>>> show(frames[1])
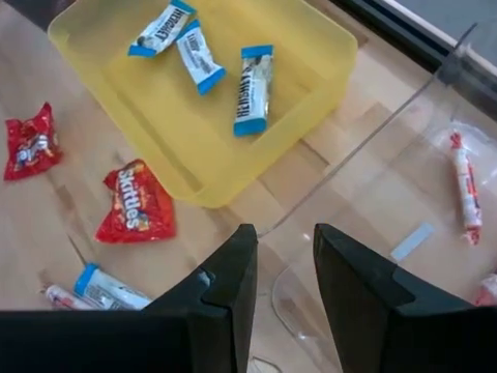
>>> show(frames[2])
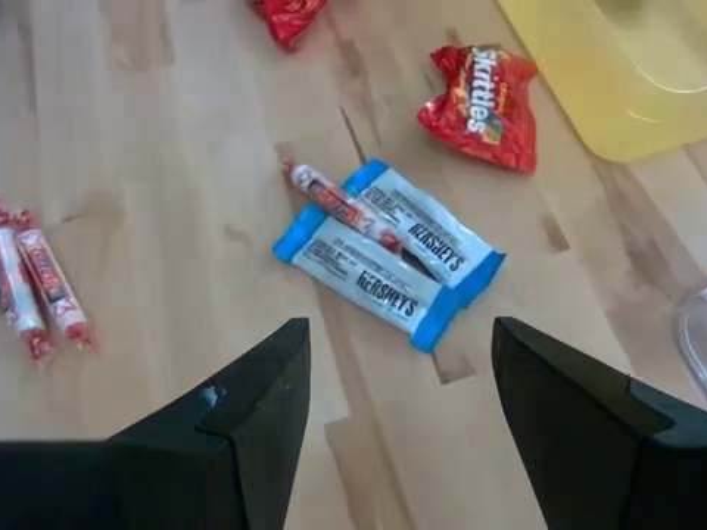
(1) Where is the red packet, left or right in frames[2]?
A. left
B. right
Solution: B
